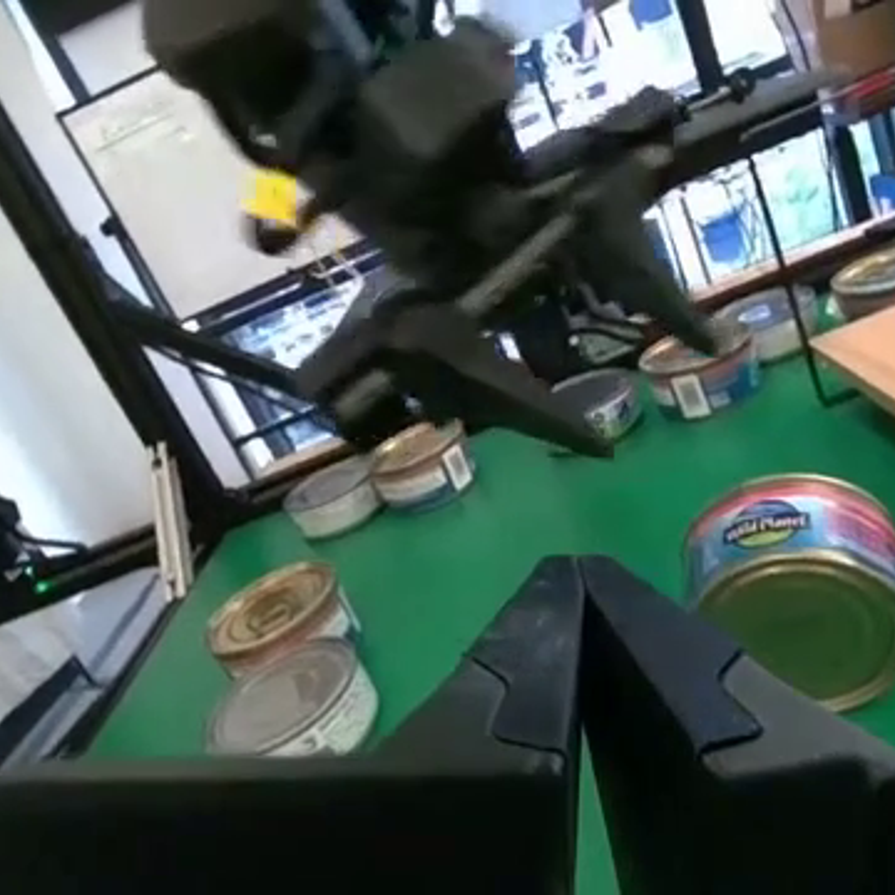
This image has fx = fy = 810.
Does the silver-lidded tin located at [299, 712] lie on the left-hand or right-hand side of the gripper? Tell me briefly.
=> Left.
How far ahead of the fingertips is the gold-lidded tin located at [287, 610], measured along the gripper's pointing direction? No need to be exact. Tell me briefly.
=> About 31cm.
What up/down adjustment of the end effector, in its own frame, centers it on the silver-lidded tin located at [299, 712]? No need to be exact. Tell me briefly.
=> Just 20cm down.
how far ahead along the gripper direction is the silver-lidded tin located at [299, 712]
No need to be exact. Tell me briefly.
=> About 22cm, forward only.
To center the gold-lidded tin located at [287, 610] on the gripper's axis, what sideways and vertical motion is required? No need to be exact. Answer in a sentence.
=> Aligning the claw with the gold-lidded tin located at [287, 610] in gripper coordinates takes 14cm left and 20cm down.
